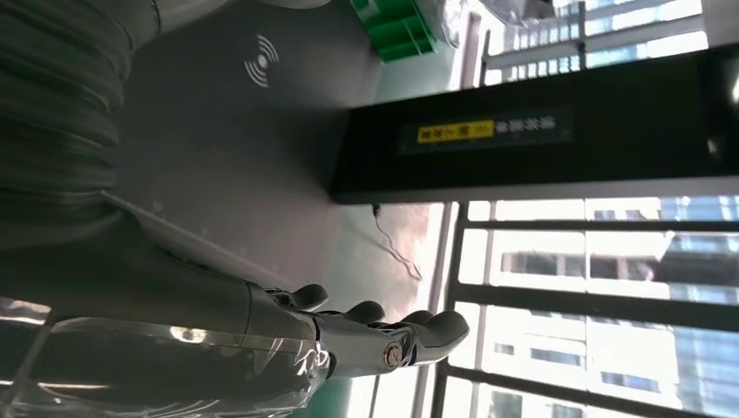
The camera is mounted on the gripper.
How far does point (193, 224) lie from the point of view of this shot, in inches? 13.3 inches
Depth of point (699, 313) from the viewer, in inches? 99.2 inches
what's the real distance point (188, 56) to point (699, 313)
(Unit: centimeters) 335.1 centimeters
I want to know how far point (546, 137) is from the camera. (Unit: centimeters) 40.9 centimeters
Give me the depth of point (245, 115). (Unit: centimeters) 39.3 centimeters
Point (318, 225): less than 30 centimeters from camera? nope
